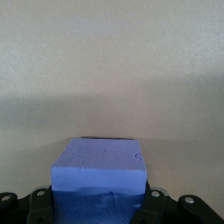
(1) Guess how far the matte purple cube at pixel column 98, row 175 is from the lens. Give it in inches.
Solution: Roughly 4.2 in
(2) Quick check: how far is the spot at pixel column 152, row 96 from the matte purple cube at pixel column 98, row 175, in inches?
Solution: Roughly 3.4 in
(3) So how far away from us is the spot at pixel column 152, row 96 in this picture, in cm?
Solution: Roughly 16.0 cm
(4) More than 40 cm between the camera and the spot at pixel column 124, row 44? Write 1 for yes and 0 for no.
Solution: 0
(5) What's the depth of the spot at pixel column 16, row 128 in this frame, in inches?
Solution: Roughly 6.8 in
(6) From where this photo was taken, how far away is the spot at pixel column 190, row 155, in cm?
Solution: Roughly 16.8 cm
